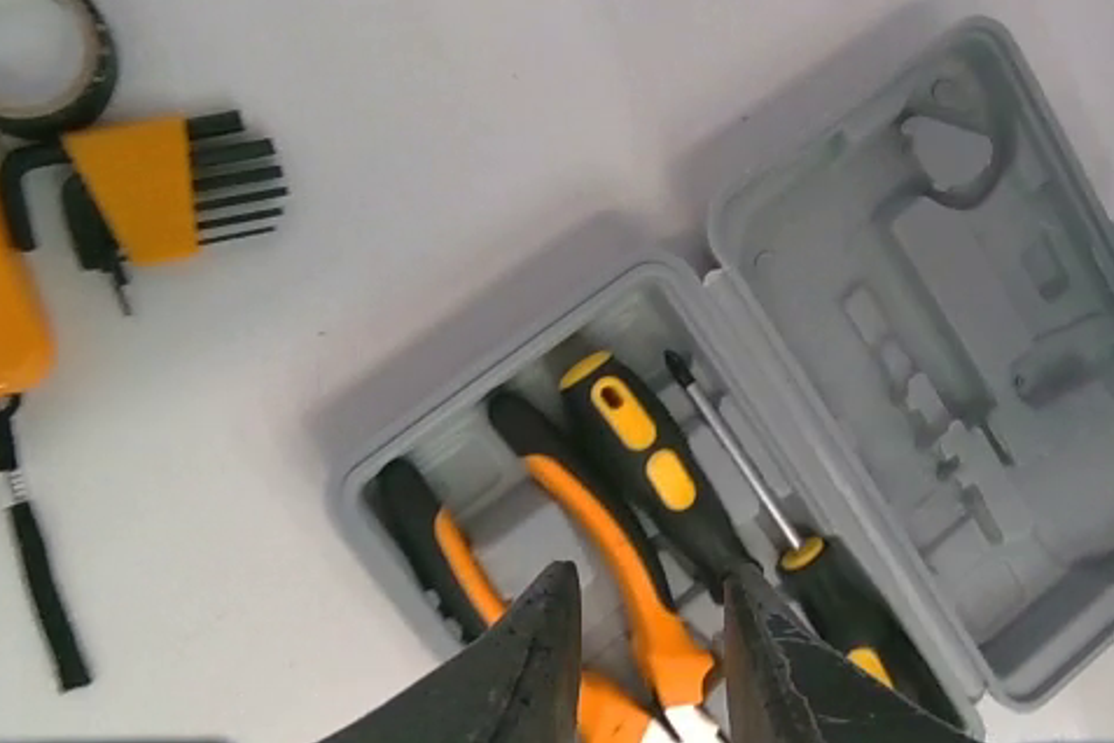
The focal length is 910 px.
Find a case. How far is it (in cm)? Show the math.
Location: (923, 330)
Opposite edges: (704, 279), (989, 693)
Apparent size = sqrt((989 - 704)^2 + (693 - 279)^2) = 503 px
Actual size ≈ 16.5 cm
Depth = focal length * actual size / apparent size = 910 * 16.5 / 503 = 29.9 cm
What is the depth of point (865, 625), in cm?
28.1
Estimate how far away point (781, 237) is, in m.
0.284
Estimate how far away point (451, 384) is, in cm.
25.2
